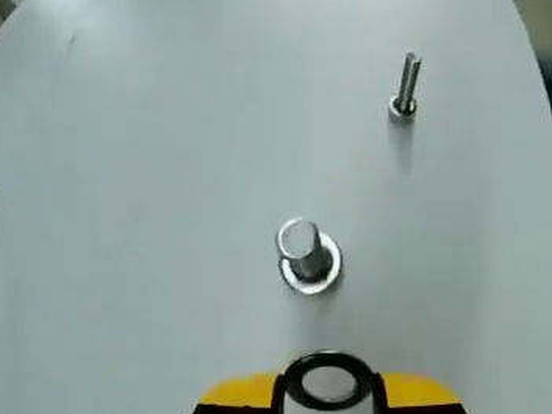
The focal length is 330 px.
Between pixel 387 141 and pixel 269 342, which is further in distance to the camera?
pixel 387 141

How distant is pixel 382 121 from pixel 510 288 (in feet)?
0.487

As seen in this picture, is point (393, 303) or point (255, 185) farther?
point (255, 185)

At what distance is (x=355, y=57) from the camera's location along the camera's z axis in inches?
9.94

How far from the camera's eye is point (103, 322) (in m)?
0.223

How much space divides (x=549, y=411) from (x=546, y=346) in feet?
0.166

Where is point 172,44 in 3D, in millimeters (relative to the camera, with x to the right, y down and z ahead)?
(-113, -171, 309)

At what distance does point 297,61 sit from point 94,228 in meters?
0.221

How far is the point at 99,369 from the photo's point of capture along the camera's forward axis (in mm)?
212

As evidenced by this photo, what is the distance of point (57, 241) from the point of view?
0.260 m

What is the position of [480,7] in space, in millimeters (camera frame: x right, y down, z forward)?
(205, -219, 253)

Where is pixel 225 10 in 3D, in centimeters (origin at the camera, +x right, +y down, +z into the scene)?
(-6.1, -21.3, 31.2)

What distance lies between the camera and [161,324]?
213 mm

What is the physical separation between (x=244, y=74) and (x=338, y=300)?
19.8 centimetres

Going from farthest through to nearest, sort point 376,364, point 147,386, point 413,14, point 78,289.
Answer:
point 413,14, point 78,289, point 147,386, point 376,364

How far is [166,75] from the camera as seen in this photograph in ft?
0.956

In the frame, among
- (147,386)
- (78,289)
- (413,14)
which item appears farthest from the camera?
(413,14)

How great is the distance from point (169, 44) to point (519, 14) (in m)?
0.382

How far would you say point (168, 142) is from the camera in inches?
10.29

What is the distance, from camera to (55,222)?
26.7cm

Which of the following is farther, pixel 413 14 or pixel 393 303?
pixel 413 14

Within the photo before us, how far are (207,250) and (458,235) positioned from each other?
16.8 cm

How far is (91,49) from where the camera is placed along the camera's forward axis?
355 millimetres
